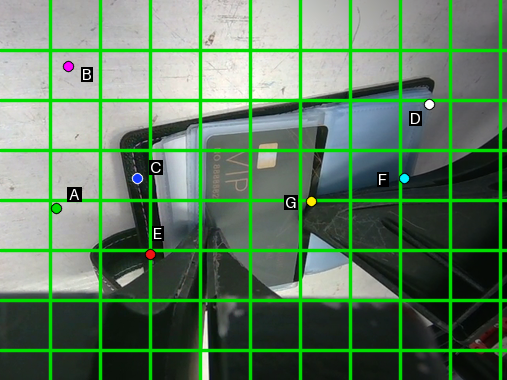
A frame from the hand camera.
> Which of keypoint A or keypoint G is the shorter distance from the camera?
keypoint A
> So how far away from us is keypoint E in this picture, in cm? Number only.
14.0
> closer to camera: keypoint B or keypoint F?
keypoint B
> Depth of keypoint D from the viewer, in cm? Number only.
17.8
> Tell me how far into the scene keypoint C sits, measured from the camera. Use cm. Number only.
12.2
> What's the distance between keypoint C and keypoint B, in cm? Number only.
4.3
